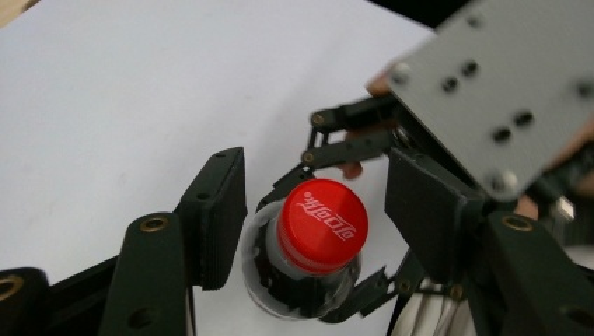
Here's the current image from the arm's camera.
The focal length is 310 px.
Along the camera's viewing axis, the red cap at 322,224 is 9.9cm out.
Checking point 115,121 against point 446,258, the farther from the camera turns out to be point 115,121.
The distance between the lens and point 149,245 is 6.5cm.
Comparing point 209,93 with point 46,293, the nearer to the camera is point 46,293.
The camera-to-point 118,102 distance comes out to 31.4cm.
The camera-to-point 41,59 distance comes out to 31.9cm.
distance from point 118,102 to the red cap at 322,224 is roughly 30.2cm
